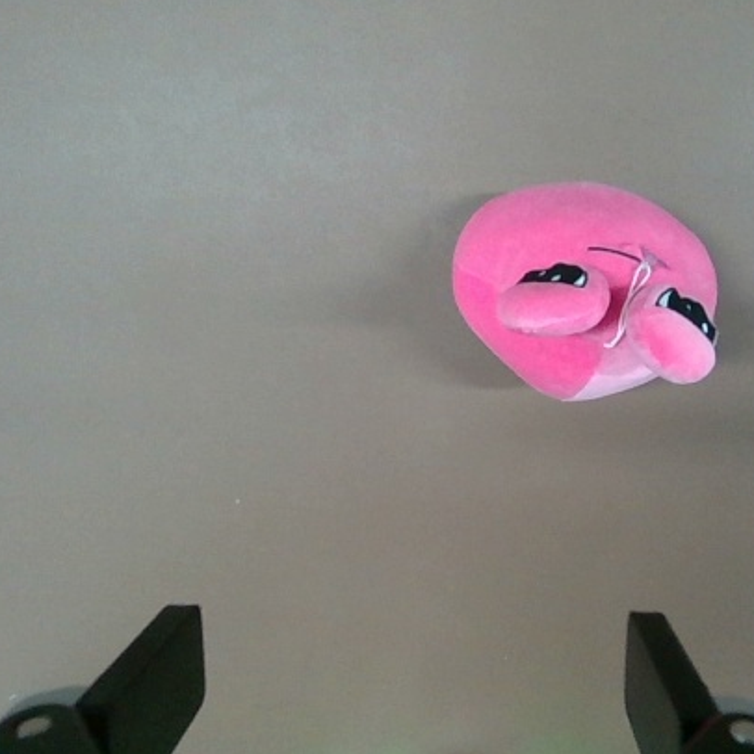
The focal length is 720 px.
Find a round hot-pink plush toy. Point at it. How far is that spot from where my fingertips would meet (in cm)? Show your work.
Where the fingertips would meet: at (415, 656), depth ≈ 16.4 cm
Round hot-pink plush toy: at (585, 285), depth ≈ 39.2 cm
Ahead = object depth - fingertip depth = 39.2 - 16.4 = 22.8 cm
Right of the fingertips ≈ 7.9 cm
Down from the fingertips ≈ -11.7 cm
Straight-line distance = sqrt(ahead^2 + right^2 + down^2) = sqrt(22.8^2 + 7.9^2 + (-11.7)^2) = 26.8 cm
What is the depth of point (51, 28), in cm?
54.9
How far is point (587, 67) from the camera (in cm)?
53.7
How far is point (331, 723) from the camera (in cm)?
67.8
